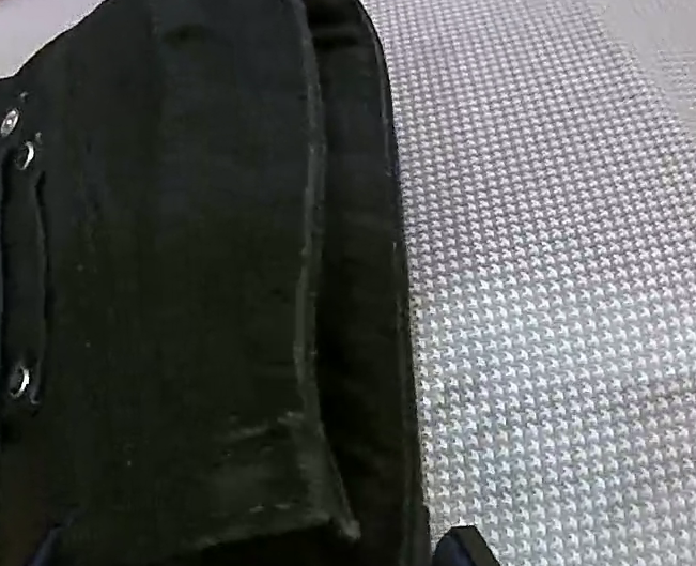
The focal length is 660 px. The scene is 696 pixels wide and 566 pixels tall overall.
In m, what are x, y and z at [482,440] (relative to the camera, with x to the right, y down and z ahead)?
(0.029, 0.032, 0.133)

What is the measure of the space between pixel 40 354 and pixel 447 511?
0.308ft

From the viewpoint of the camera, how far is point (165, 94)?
136 mm

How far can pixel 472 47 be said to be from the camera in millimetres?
202

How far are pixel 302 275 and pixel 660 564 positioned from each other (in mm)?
88

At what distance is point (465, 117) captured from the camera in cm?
18.6

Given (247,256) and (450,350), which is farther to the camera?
(450,350)

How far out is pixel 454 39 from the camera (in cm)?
20.7

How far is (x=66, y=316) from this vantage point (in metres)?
0.133

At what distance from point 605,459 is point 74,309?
116mm

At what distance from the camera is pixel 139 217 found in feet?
0.422

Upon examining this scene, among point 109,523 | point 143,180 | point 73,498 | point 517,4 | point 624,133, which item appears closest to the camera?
point 109,523

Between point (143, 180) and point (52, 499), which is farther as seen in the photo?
point (143, 180)

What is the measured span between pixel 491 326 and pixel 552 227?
31 mm

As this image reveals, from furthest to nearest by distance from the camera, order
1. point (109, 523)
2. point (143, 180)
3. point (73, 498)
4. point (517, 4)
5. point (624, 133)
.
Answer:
point (517, 4), point (624, 133), point (143, 180), point (73, 498), point (109, 523)

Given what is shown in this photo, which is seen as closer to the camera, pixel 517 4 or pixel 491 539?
pixel 491 539

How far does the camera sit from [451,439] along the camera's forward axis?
13.5cm

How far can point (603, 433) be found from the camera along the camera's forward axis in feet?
0.417

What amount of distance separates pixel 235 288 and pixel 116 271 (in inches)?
1.51

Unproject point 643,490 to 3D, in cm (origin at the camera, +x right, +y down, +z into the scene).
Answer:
(6.0, 3.9, 11.9)

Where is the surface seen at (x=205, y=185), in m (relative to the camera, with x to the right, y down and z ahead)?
(-0.025, -0.018, 0.118)

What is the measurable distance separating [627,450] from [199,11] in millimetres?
130

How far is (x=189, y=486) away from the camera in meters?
0.084
